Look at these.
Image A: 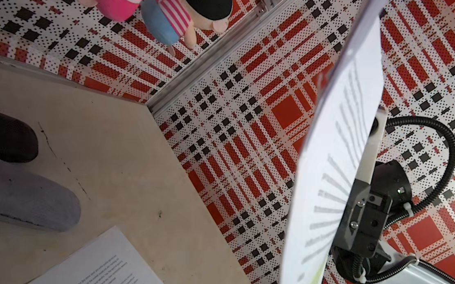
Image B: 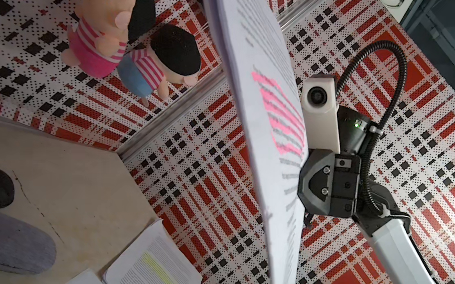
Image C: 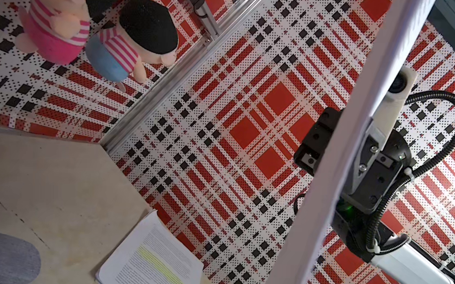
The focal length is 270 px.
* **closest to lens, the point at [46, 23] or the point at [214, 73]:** the point at [46, 23]
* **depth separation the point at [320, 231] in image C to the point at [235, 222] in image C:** 762 millimetres
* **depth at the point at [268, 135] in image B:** 87 millimetres
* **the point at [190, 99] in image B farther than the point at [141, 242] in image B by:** 260 millimetres
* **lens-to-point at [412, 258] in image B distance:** 363 millimetres
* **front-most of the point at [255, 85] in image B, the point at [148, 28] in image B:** the point at [255, 85] in image B
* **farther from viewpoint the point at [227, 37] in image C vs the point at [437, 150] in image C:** the point at [227, 37] in image C
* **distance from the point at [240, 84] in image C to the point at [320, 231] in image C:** 816 millimetres
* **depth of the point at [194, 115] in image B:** 960 millimetres
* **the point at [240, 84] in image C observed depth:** 870 millimetres
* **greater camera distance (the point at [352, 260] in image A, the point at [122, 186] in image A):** the point at [122, 186] in image A
